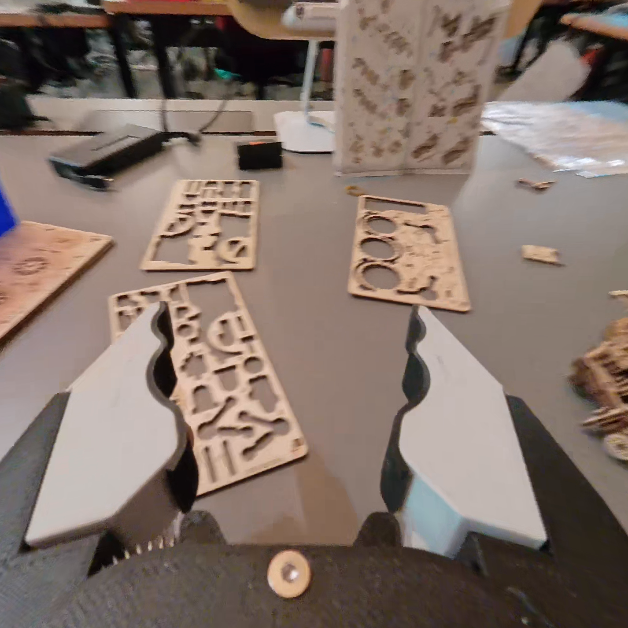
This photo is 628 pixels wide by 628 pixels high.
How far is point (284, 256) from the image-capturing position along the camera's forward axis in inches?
12.30

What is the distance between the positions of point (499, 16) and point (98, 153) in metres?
0.451

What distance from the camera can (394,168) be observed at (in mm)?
438

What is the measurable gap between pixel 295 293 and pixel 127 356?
0.188 m

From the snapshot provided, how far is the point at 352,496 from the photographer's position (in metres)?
0.171

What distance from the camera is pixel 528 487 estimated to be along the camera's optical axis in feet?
0.219

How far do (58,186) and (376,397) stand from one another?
15.90 inches

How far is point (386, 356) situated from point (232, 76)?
2387 mm

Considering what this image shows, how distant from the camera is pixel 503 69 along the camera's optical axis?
14.098ft

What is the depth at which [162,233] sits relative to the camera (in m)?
0.320

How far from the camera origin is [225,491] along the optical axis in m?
0.168

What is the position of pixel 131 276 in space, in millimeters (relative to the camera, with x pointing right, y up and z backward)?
(-149, 29, -280)

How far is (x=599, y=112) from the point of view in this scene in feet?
2.228

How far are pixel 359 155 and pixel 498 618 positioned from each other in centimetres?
43.1

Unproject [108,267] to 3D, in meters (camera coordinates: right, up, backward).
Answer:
(-0.171, 0.037, -0.285)

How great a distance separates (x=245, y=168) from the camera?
0.433 metres

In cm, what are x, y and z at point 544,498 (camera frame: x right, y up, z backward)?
(4.1, -3.4, -6.5)
